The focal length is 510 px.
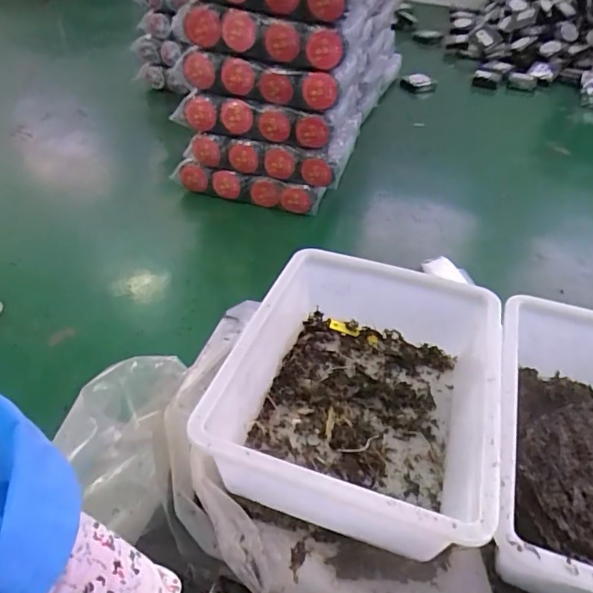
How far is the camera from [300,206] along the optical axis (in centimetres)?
255.6

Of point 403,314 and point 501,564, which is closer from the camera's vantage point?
point 501,564

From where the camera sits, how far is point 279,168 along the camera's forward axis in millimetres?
2438

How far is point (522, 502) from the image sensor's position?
509 mm

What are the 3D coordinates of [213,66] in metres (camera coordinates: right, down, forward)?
(-0.352, -0.981, 2.182)

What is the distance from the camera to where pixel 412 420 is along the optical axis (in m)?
0.638

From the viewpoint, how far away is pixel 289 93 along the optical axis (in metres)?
2.282

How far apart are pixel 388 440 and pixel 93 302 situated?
1.760 m

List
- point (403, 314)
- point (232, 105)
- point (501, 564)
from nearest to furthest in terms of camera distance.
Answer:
point (501, 564), point (403, 314), point (232, 105)

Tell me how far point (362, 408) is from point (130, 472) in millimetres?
626

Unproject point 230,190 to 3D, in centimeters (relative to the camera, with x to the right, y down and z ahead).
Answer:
(-32.6, -52.8, 255.2)

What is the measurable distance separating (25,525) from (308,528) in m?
0.323

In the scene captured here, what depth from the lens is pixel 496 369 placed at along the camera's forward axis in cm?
56.5

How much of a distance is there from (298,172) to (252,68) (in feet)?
1.600

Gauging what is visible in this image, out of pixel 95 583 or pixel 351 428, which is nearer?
pixel 95 583

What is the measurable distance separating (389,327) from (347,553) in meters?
0.334

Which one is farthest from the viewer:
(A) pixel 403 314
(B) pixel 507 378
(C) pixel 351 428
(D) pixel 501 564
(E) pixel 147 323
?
(E) pixel 147 323

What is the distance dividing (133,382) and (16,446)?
1125 millimetres

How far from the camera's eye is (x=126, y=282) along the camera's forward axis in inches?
83.27

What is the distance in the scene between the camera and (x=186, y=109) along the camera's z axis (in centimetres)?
229.3

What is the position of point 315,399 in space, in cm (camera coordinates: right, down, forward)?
(2.4, 12.9, 64.1)

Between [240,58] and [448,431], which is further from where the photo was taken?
[240,58]

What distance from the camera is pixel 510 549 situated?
0.431 meters
